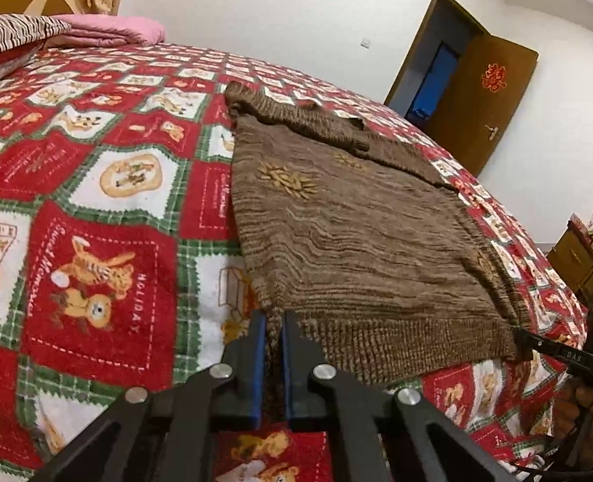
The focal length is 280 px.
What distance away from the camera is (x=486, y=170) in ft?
6.920

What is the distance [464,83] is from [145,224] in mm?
3289

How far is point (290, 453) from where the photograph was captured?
10.9 centimetres

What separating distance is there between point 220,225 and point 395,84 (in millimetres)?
2721

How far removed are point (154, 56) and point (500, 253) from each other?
3.089ft

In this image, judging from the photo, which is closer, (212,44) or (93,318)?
(93,318)

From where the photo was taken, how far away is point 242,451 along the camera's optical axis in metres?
0.100

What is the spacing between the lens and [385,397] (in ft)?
0.227

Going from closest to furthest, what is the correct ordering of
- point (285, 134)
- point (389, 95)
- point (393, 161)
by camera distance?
point (285, 134) < point (393, 161) < point (389, 95)

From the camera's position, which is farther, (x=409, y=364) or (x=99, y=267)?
(x=409, y=364)

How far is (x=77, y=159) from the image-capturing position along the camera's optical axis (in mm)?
154

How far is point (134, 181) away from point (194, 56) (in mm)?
821

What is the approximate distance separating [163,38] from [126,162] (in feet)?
4.265

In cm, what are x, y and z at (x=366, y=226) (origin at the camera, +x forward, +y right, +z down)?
(22.8, 6.0, -1.2)

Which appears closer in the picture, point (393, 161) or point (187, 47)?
point (393, 161)

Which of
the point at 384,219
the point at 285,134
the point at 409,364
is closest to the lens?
the point at 409,364

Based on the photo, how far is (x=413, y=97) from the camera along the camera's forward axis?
3766 millimetres

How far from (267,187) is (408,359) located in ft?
0.536

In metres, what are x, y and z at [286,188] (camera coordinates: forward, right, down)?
(0.219, -0.008, -0.043)

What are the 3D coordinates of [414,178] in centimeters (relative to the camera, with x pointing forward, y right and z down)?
(40.3, 19.0, -10.0)

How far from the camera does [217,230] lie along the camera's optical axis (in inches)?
6.55

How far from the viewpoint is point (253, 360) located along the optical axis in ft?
0.267

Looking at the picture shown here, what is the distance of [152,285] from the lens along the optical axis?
12.5cm
